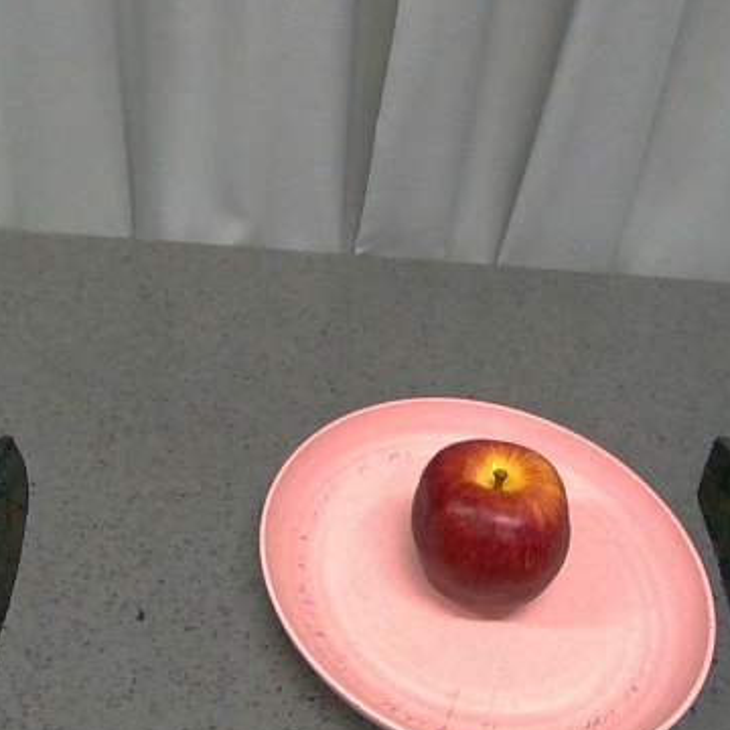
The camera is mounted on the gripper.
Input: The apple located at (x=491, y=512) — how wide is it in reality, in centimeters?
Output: 7.2
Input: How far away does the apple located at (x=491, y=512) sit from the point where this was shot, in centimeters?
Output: 37.4
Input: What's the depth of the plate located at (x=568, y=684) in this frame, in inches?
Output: 14.9
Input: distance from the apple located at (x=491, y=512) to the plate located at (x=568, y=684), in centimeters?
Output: 9.1
